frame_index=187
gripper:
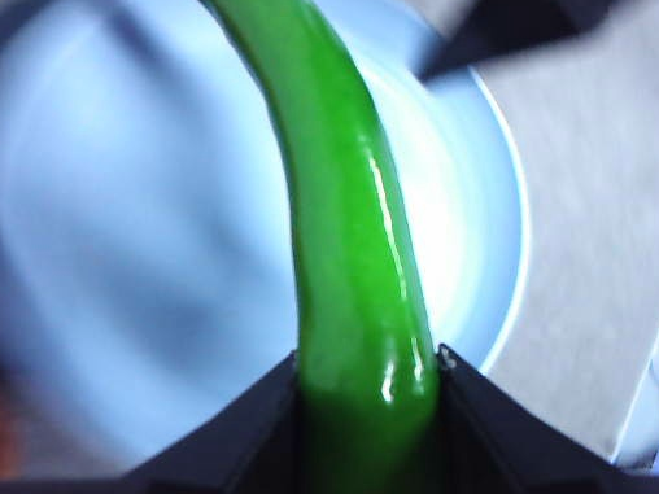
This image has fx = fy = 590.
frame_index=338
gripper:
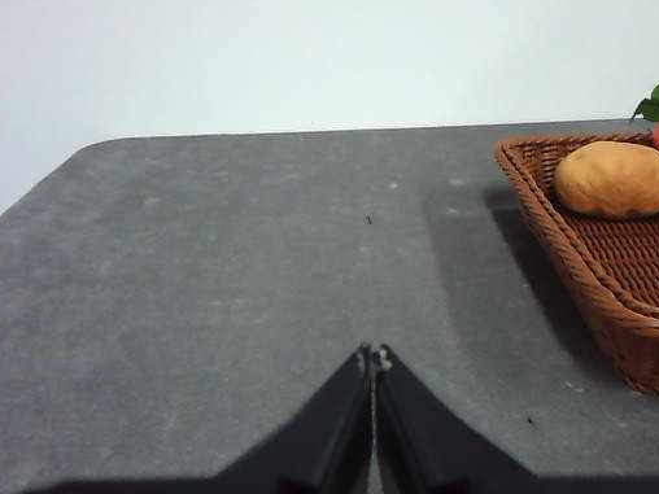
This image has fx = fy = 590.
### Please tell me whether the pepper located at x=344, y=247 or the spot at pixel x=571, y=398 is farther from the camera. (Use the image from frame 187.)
My answer is the spot at pixel x=571, y=398.

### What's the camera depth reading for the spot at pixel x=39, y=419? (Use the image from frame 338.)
Roughly 0.322 m from the viewpoint.

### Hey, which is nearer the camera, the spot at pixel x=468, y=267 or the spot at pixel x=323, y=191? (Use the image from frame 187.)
The closer one is the spot at pixel x=323, y=191.

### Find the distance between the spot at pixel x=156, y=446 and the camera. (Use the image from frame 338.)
I'd estimate 0.300 m.

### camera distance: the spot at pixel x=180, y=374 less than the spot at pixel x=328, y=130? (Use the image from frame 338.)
Yes

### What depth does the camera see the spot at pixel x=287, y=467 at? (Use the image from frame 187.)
Depth: 0.108 m.

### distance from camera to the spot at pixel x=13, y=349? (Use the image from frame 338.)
Depth: 0.377 m.

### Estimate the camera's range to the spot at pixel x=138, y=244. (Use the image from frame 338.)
Its depth is about 0.495 m.

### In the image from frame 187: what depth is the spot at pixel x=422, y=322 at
I'd estimate 0.111 m.

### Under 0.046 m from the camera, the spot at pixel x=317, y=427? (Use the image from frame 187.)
No

